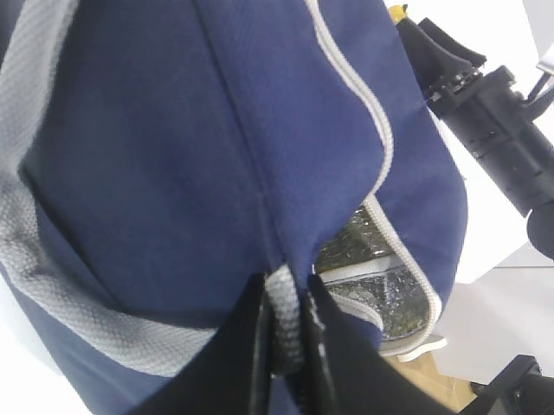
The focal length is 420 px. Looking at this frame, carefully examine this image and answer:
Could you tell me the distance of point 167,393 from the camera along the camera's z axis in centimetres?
6.6

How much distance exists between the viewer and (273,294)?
10.1 centimetres

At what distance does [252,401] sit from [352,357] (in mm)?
21

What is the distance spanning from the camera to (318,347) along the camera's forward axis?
3.19 inches

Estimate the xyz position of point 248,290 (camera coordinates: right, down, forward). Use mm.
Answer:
(-7, 24, 106)

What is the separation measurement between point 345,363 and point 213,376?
0.90 inches

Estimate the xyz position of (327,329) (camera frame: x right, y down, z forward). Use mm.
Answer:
(10, 27, 86)

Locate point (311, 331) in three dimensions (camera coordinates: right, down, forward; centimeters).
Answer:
(0.7, 2.9, 8.8)

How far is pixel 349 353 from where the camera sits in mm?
78

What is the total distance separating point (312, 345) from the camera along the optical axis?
0.268 ft

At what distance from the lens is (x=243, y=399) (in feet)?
0.21

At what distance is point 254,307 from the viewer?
9.4cm

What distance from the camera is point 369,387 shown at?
67 mm

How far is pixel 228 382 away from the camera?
6.9cm
